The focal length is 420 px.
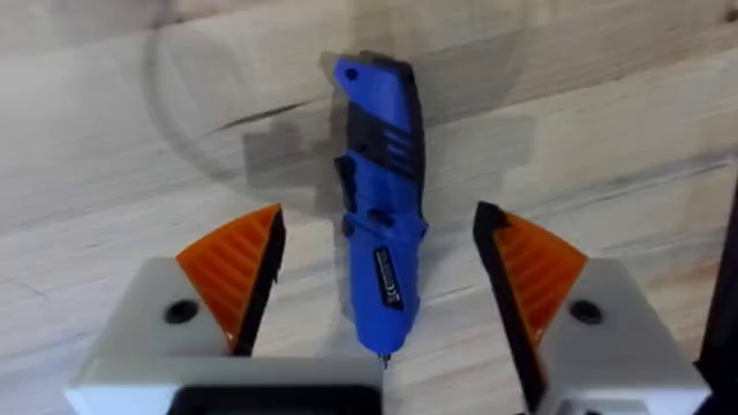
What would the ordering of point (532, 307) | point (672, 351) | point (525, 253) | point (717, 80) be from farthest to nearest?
point (717, 80) → point (525, 253) → point (532, 307) → point (672, 351)

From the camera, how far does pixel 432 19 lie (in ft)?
0.808

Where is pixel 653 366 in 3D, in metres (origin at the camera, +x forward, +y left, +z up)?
(0.109, -0.072, -0.043)

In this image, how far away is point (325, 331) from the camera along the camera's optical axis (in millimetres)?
328

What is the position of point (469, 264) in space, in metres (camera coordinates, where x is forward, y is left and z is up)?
(0.325, -0.074, -0.049)

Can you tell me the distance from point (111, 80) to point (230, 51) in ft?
0.215

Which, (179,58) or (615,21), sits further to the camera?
(615,21)

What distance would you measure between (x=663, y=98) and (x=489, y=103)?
0.130 m

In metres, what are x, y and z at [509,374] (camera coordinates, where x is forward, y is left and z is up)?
(0.388, -0.124, -0.159)

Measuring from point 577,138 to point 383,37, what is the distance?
6.11 inches

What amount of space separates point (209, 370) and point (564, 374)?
0.336ft

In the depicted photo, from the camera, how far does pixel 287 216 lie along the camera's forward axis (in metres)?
0.282

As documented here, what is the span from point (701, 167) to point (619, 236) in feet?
0.260

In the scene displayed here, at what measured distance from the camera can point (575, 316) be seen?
0.127 m

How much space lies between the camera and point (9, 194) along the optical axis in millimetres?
244

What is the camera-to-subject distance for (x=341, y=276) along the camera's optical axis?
30.9 cm

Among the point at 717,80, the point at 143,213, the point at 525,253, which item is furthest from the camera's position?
the point at 717,80

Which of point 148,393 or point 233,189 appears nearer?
point 148,393

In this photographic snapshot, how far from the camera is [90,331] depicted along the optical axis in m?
0.292

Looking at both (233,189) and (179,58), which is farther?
(233,189)

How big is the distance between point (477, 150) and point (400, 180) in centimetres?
7.3

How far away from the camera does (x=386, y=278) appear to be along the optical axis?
0.263 m

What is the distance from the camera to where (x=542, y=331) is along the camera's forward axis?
0.411ft
